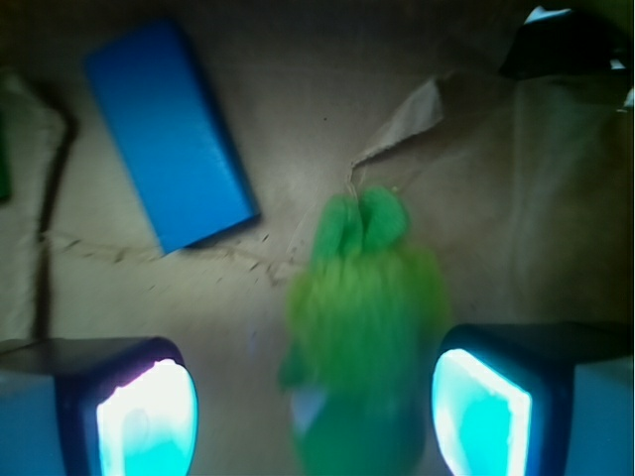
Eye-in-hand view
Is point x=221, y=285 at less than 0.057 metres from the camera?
No.

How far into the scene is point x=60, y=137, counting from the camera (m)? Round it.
Around 0.10 metres.

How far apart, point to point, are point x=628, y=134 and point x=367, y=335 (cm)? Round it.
Around 11 centimetres.

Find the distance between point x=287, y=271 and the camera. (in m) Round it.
Around 0.11 metres.

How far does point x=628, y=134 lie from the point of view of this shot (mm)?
Around 95 millimetres.

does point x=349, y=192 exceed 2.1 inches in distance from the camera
Yes.

